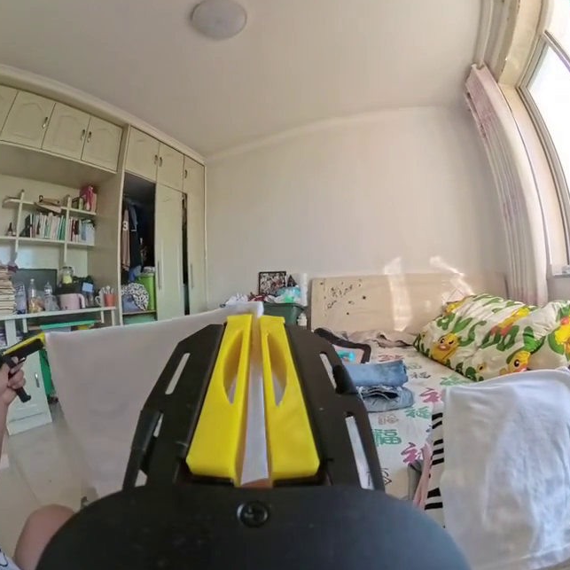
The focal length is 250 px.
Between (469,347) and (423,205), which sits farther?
(423,205)

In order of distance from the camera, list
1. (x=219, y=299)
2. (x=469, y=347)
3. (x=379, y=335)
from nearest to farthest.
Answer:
(x=469, y=347) → (x=379, y=335) → (x=219, y=299)

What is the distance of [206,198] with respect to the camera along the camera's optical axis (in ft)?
12.837

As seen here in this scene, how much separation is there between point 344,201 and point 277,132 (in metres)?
1.562

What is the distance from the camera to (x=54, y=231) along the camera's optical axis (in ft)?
7.133

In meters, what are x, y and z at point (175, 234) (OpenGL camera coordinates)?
(-1.550, 0.761, -3.343)

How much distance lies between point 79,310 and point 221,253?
2.196 meters

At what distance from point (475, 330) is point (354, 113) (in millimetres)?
3228

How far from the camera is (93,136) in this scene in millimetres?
2200

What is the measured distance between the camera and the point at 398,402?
38.43 inches

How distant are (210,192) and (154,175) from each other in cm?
104.6

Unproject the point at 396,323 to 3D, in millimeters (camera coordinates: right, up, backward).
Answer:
(1321, -411, -2773)

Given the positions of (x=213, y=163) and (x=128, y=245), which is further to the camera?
(x=213, y=163)

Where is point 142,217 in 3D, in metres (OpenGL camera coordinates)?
(-1.902, 0.976, -3.012)

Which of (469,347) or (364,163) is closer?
(469,347)

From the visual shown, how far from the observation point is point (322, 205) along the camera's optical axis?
3.286m

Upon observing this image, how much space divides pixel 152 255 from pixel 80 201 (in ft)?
4.164

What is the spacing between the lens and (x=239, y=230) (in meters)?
3.689

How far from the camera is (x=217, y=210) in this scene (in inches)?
150.57

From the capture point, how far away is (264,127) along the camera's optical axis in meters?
3.406

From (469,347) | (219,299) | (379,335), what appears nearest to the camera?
(469,347)

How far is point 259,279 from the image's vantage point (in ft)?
11.613

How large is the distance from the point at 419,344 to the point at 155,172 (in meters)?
3.725
